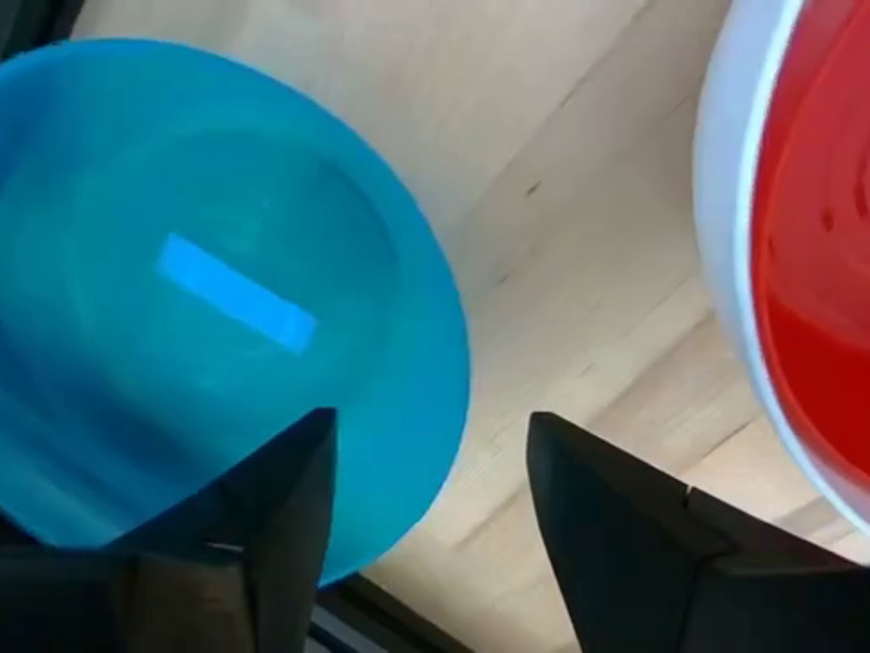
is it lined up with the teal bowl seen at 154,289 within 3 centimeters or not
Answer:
No.
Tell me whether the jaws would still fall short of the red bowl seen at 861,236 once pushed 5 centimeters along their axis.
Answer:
No.
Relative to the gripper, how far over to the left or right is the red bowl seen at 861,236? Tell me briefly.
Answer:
That's 9.5 centimeters right.
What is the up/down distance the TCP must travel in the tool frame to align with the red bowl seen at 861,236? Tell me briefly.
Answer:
About 3.2 centimeters up.
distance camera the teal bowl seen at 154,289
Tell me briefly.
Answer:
15.0 centimeters, roughly.
